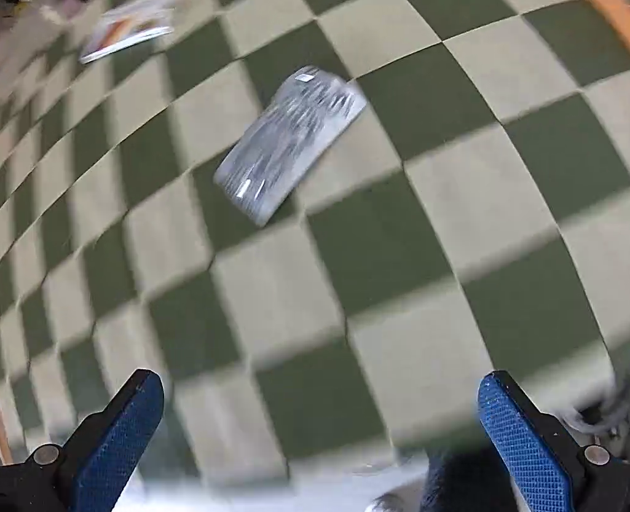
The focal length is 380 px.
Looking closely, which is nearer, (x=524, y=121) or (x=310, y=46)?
(x=524, y=121)

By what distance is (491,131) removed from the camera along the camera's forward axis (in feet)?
0.746

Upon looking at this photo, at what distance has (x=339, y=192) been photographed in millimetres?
254

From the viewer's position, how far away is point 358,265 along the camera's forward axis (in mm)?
244

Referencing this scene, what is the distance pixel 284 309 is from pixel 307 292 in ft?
0.063

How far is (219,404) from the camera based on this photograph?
10.25 inches

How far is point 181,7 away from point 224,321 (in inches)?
13.74

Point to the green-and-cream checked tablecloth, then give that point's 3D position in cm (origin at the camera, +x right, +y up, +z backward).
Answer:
(384,229), at (4.5, 1.7, -24.1)

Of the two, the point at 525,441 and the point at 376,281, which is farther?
the point at 376,281

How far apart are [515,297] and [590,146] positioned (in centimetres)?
12.2

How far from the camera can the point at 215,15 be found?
322 millimetres

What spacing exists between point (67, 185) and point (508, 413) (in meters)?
0.442

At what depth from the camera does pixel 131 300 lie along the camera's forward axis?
11.79 inches

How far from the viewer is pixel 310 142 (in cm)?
26.6

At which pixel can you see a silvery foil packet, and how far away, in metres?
(289,142), 0.271 metres

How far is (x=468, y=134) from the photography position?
232 millimetres

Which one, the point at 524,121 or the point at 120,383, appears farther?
the point at 120,383

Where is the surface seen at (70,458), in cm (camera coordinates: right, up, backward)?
(-5.2, -4.2, -5.9)

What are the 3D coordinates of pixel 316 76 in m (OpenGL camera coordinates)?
(0.001, 0.140, -0.273)

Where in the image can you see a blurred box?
(133,23)
